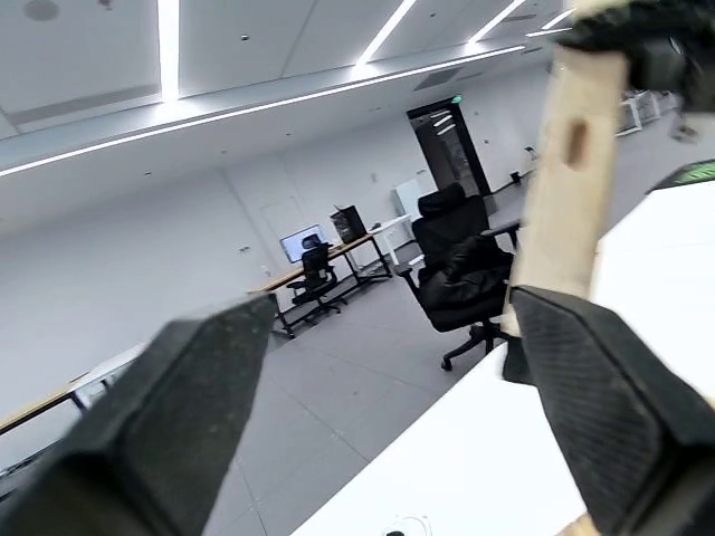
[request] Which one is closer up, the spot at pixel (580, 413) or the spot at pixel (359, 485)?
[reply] spot at pixel (580, 413)
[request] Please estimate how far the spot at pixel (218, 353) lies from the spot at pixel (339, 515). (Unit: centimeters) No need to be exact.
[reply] 44
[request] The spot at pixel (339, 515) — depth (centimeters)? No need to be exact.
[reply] 42
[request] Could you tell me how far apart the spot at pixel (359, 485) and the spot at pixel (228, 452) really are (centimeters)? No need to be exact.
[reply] 44
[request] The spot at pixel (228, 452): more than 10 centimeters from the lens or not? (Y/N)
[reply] N
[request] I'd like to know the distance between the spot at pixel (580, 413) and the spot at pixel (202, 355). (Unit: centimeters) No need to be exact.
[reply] 8
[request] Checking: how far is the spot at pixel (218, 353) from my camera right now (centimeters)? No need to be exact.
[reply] 7
